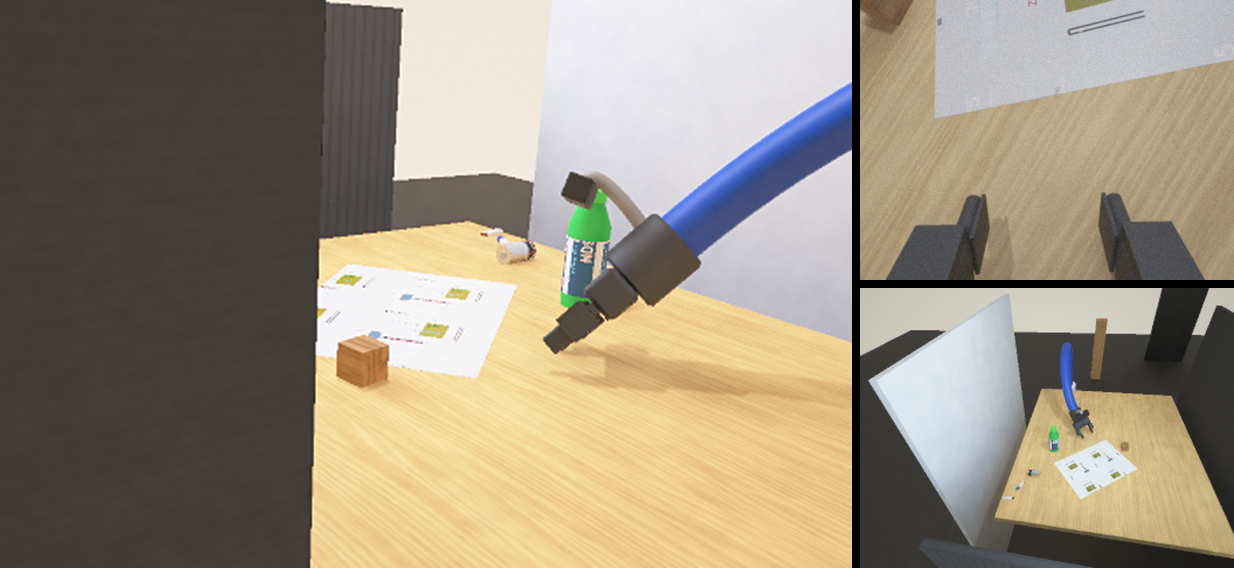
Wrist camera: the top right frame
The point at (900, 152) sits 17.2 centimeters from the camera.
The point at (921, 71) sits 18.2 centimeters from the camera.
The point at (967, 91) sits 16.9 centimeters from the camera.
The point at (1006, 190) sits 14.9 centimeters from the camera.
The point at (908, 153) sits 17.0 centimeters from the camera.
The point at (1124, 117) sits 14.1 centimeters from the camera.
